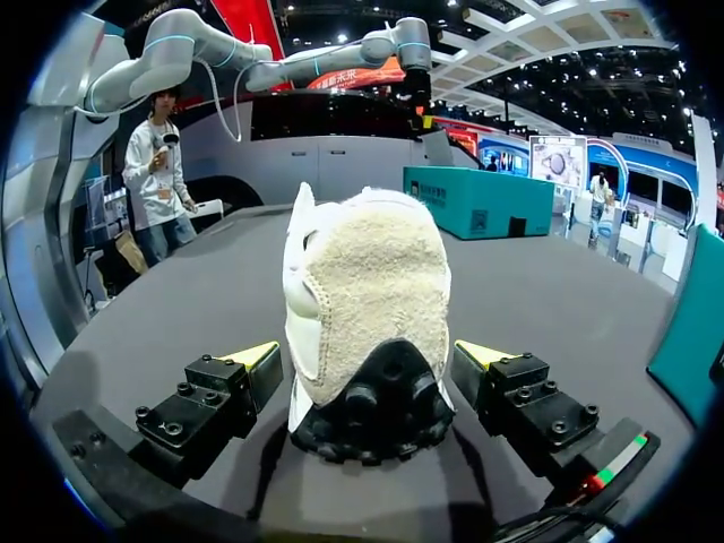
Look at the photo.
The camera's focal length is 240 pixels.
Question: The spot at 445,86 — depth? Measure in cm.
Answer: 500 centimetres.

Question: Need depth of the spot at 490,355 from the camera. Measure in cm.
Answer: 8 centimetres.

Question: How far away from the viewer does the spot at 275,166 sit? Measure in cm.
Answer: 232 centimetres.

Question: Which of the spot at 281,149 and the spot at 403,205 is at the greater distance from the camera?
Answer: The spot at 281,149.

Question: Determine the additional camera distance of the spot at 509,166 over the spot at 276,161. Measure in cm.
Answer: 333 centimetres.

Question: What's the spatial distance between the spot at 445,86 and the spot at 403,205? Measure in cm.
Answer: 720 centimetres.

